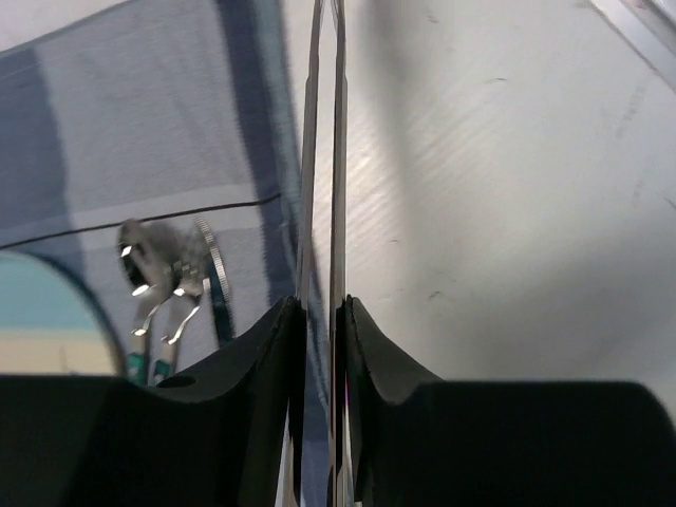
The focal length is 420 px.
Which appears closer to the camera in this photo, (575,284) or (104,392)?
(104,392)

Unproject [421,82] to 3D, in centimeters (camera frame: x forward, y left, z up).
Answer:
(22.2, -4.5, 9.5)

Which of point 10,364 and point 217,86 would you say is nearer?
point 217,86

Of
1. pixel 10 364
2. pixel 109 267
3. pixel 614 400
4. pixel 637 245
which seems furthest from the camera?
pixel 10 364

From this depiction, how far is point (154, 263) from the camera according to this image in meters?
0.27

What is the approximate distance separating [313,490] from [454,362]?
0.13 meters

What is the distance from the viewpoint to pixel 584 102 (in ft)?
0.66

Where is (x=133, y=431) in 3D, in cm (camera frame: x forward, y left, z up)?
(4.1, 2.1, -1.7)

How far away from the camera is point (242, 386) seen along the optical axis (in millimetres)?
73

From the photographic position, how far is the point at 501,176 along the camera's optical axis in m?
0.21

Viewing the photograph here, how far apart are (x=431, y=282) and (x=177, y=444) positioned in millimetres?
193

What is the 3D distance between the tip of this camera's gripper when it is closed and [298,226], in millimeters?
107

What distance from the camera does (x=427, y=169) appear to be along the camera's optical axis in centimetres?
22.6

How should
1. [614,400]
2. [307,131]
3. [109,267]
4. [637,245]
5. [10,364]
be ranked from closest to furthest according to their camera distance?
[614,400] → [637,245] → [307,131] → [109,267] → [10,364]

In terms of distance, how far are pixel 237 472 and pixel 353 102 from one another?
208 millimetres

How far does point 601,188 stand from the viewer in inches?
7.90

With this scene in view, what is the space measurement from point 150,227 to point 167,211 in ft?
0.06

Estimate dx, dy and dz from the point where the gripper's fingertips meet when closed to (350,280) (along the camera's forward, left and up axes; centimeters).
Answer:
(9.6, -1.3, 0.4)

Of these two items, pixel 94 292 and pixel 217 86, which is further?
pixel 94 292

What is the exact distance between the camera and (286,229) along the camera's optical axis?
251 mm

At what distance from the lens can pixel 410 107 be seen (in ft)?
0.74

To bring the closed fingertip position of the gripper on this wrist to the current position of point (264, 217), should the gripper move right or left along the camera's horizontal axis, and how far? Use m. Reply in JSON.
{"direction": "left", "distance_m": 0.039}

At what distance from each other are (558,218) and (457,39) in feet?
0.35

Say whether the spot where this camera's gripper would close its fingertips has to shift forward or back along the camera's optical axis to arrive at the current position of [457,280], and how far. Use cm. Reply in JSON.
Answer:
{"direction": "forward", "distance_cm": 7.7}

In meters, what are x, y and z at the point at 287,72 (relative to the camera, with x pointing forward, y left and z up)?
(0.244, 0.030, 0.111)

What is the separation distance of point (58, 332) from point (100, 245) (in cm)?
8.0

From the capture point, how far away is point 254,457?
0.271 ft
